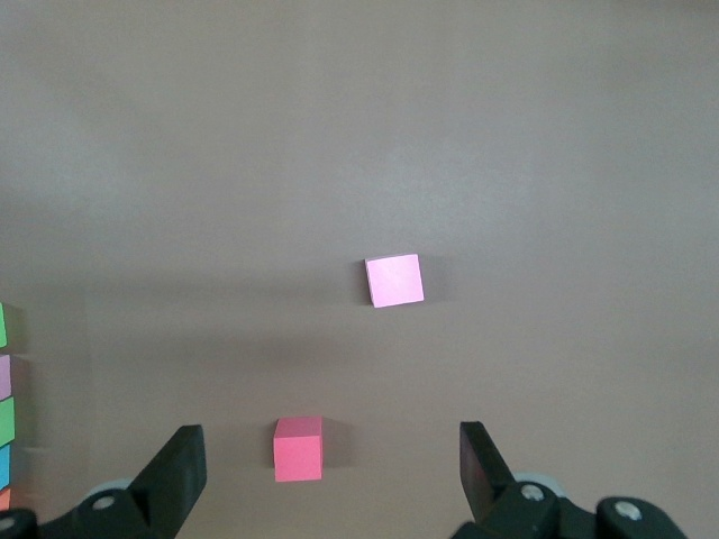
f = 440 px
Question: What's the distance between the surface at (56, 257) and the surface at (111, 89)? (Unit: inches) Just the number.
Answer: 9.3

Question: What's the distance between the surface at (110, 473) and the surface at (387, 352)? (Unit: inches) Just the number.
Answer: 16.7

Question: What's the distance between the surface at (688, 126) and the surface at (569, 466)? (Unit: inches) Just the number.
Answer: 19.9

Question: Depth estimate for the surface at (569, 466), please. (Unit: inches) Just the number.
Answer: 24.5

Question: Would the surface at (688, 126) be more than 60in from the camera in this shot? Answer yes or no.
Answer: no

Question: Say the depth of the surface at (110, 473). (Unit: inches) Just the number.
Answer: 23.9

